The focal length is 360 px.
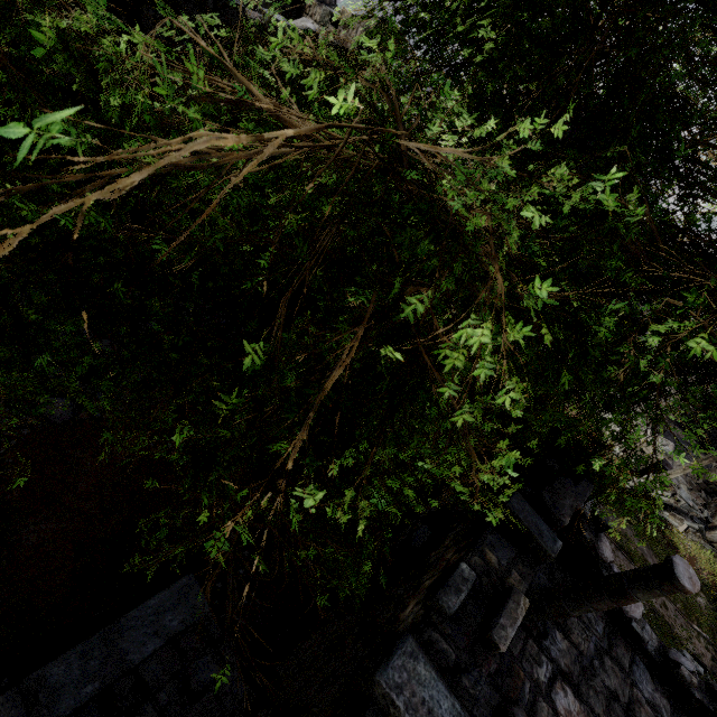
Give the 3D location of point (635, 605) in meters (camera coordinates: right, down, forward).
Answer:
(7.65, 6.82, 9.89)

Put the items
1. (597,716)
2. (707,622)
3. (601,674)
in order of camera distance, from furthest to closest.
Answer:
(707,622)
(601,674)
(597,716)

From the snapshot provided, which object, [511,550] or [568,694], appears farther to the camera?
[568,694]

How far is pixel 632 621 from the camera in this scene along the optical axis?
970 centimetres

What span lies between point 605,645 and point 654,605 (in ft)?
20.8

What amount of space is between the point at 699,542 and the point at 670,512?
1.64 m

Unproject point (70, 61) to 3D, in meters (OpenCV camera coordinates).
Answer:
(-2.21, -2.28, 2.74)

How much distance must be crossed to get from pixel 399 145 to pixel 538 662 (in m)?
11.0

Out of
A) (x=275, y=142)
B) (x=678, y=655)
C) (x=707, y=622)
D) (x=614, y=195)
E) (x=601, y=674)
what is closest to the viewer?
(x=275, y=142)

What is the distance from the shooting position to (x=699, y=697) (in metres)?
9.04

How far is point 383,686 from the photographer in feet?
8.96

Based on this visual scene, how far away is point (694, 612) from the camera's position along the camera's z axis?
14.0 meters

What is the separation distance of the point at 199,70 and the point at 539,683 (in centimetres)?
1163

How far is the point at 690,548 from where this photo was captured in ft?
54.8

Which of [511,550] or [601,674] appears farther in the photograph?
[601,674]

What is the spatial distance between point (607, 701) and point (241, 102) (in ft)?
42.8

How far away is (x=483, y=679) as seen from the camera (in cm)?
329

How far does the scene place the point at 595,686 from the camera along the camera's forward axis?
850 centimetres

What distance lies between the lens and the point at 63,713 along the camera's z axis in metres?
5.02

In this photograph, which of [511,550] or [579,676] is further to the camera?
[579,676]

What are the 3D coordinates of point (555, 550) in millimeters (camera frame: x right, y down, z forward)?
(2393, 2338, 4363)

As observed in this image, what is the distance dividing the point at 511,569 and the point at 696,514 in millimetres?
20978

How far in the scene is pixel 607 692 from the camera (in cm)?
852
